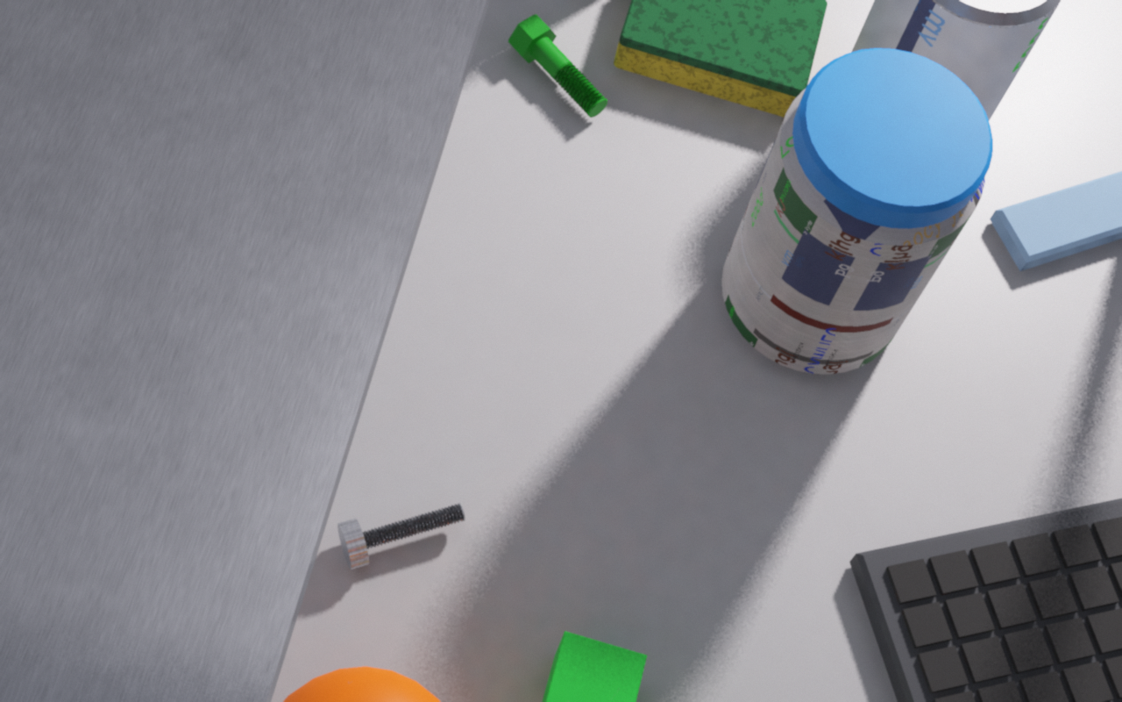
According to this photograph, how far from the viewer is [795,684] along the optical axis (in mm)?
691

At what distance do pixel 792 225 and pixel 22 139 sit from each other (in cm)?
100.0

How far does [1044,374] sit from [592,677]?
0.878 feet

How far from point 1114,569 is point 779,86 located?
0.266 meters

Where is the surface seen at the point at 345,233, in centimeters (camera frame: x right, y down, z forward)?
(-18.8, -10.2, 148.6)

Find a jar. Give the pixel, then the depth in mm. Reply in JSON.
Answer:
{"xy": [855, 209], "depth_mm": 645}

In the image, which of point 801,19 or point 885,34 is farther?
point 801,19

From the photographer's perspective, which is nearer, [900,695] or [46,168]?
[900,695]

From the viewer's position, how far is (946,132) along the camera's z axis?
2.155 feet

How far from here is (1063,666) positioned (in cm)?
69.4

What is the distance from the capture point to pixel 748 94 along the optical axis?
0.811m

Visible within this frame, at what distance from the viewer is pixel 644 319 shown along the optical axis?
760 mm

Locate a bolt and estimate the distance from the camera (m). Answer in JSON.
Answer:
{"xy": [556, 63], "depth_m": 0.801}

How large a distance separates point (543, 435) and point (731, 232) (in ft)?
0.455

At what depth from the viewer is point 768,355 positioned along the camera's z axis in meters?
0.750

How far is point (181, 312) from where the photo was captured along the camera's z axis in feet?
4.697

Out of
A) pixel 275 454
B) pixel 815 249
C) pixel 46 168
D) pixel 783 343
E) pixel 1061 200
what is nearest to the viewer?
pixel 815 249

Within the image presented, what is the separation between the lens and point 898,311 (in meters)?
0.714

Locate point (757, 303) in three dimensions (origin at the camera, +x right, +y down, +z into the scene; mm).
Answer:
(84, -20, 729)
